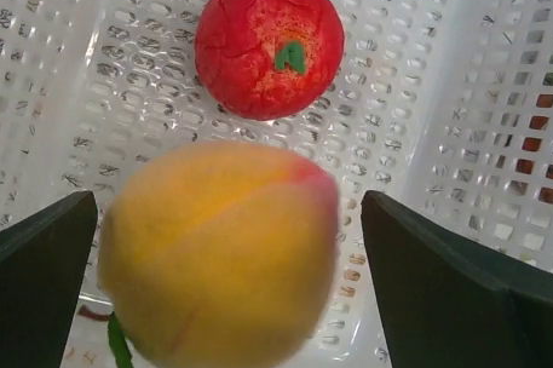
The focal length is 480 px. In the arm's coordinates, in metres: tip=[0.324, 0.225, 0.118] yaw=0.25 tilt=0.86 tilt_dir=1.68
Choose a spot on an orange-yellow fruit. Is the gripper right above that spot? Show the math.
Orange-yellow fruit: at (219, 259)
Spot straight below the gripper: (227, 203)
Offset right in the image ≈ -0.004 m
Offset up in the image ≈ -0.012 m
Image right, in the arm's axes = (cos(yaw), sin(yaw)) = (cos(0.25), sin(0.25)) = (0.969, 0.247)
Image up, in the arm's axes = (-sin(yaw), cos(yaw)) = (-0.247, 0.969)
Move = offset right · image right + offset up · image up = -0.004 · (0.969, 0.247) + (-0.012) · (-0.247, 0.969) = (-0.001, -0.013) m
Goal = tip + move = (0.324, 0.225) + (-0.001, -0.013) = (0.323, 0.212) m
Length of the move = √((-0.001)² + (-0.013)²) = 0.013 m
Lined up (within 0.02 m)? 0.013 < 0.02, so yes
